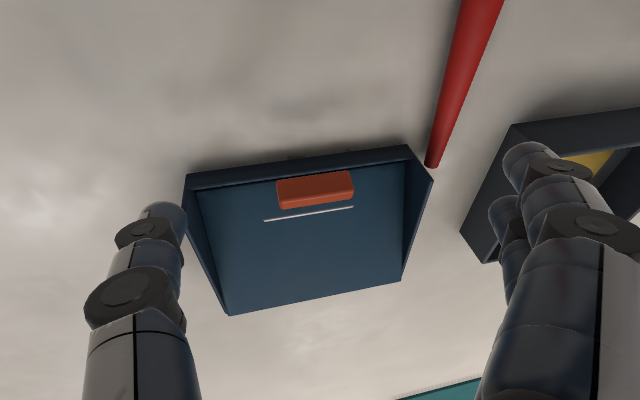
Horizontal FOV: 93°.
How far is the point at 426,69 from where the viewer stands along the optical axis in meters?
0.174

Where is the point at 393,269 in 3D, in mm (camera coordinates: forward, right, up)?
(243, 59, -55)

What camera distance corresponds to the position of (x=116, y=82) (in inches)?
5.70

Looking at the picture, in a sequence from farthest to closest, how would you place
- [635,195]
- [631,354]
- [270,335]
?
[270,335]
[635,195]
[631,354]

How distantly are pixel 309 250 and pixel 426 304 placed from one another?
0.864 feet

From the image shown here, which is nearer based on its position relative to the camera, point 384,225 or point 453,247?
point 384,225

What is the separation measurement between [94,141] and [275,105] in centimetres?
9.8

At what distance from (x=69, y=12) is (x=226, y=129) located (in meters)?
0.078

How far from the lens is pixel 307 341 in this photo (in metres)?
0.410

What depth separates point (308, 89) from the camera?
16.7 cm

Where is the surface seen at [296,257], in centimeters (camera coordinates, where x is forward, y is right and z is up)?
(22.1, -1.7, -4.2)

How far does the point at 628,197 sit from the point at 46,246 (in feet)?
1.519

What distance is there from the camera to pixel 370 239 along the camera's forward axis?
0.746 feet

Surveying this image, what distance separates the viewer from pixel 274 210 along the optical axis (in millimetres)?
203

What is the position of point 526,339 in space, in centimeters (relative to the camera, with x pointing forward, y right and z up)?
(4.6, 3.1, -2.1)

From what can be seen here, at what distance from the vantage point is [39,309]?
24.6cm

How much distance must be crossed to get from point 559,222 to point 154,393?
3.67 inches

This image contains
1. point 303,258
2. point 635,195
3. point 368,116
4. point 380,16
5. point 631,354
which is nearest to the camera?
point 631,354

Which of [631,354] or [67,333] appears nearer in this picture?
[631,354]

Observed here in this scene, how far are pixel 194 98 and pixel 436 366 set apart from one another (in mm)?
717

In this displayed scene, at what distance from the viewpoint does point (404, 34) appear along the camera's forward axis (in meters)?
0.158

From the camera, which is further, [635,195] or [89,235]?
[635,195]

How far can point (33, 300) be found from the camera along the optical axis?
238 millimetres
